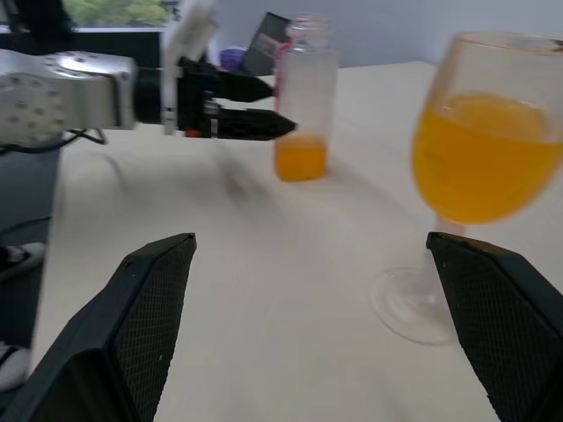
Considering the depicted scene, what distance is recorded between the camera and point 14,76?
0.262 metres

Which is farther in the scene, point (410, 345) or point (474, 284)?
point (410, 345)

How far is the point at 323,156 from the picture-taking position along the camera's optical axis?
384 mm

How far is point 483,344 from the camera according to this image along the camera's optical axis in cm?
7.6

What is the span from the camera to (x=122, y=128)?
320 mm

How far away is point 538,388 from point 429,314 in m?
0.208

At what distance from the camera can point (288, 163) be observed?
378 millimetres

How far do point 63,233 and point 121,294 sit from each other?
299mm

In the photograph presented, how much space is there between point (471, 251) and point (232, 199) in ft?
0.977

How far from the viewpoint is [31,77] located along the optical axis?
0.268 meters

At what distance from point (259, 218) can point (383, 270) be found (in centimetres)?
12.5

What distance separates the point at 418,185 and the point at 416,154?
1.7 cm

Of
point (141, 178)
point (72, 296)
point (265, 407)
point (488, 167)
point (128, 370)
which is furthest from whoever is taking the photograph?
point (141, 178)

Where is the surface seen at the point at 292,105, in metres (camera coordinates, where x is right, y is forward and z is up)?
(0.014, 0.331, 0.100)

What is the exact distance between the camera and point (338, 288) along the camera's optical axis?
10.69 inches

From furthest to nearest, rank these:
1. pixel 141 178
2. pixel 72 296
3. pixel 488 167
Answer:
pixel 141 178 → pixel 72 296 → pixel 488 167

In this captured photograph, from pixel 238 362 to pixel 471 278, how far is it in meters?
0.174

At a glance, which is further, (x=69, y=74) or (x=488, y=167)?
(x=69, y=74)

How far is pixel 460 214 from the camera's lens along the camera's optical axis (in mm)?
169

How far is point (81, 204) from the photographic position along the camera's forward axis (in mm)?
349

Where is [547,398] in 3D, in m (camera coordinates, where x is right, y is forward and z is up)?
(0.050, 0.064, -0.035)

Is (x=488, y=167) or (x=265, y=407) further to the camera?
(x=265, y=407)

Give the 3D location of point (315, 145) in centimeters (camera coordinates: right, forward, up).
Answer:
(4.0, 36.5, 6.9)
